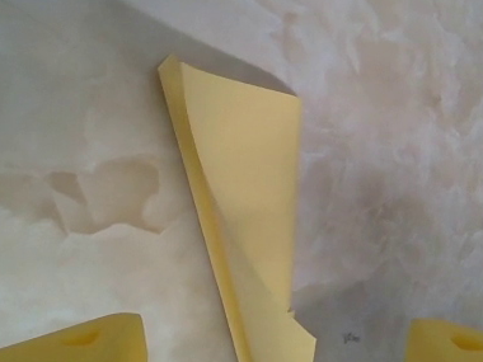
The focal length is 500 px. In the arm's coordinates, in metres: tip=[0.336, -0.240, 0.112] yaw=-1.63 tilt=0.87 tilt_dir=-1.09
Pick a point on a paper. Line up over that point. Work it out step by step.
Paper: pixel (237, 130)
Going straight down, the gripper lands at: (64, 252)
Gap right in the image ~ 0.065 m
Gap up in the image ~ 0.041 m
Image right, in the arm's axes = (cos(yaw), sin(yaw)) = (cos(-1.63), sin(-1.63)) = (-0.059, -0.998)
Image up, in the arm's axes = (-sin(yaw), cos(yaw)) = (0.998, -0.059)
Move = gap right * image right + gap up * image up = 0.065 * (-0.059, -0.998) + 0.041 * (0.998, -0.059) = (0.037, -0.067) m
Target = tip + move = (0.336, -0.240) + (0.037, -0.067) = (0.373, -0.307) m
Distance to move = sqrt(0.037**2 + (-0.067)**2) = 0.077 m
Lined up before moving (within 0.02 m)? 0.077 >= 0.02, so no
